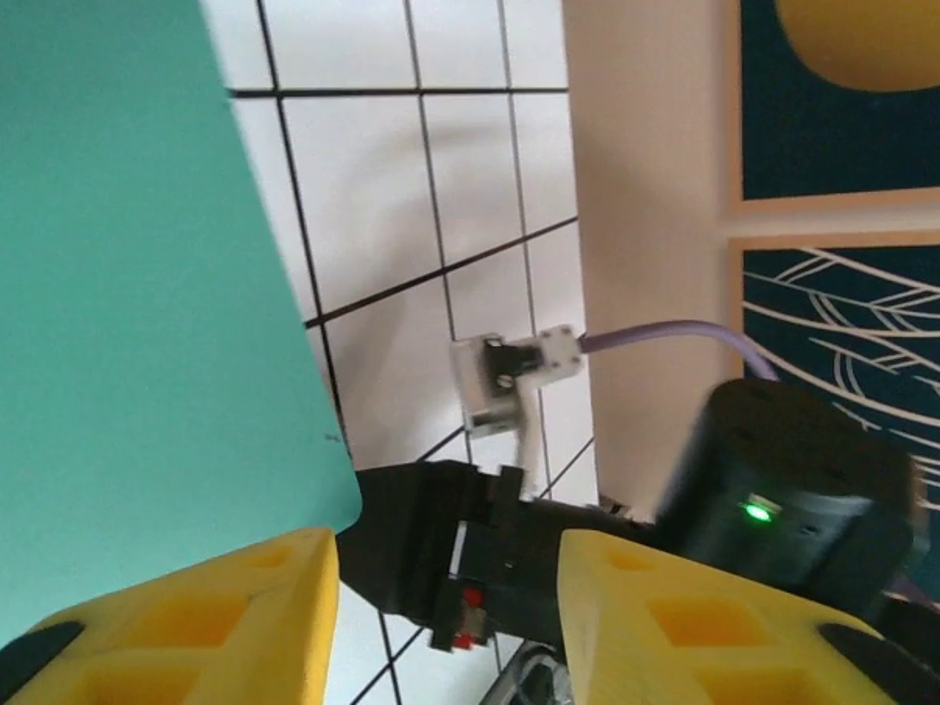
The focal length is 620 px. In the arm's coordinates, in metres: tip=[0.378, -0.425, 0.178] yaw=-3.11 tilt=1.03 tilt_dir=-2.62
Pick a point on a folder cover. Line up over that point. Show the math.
Folder cover: at (98, 269)
Where the gripper would land: (19, 438)
Error right in the picture ≈ 0.023 m
Error up in the picture ≈ 0.050 m
Picture right, in the arm's axes = (cos(yaw), sin(yaw)) = (cos(-3.11), sin(-3.11)) = (-1.000, -0.032)
Picture up, in the arm's axes = (-sin(yaw), cos(yaw)) = (0.032, -1.000)
Move = error right * picture right + error up * picture up = 0.023 * (-1.000, -0.032) + 0.050 * (0.032, -1.000) = (-0.021, -0.051) m
Goal = tip + move = (0.378, -0.425) + (-0.021, -0.051) = (0.357, -0.476) m
Distance to move = sqrt((-0.021)^2 + (-0.051)^2) = 0.055 m
Already lined up (within 0.02 m)? 0.055 >= 0.02, so no
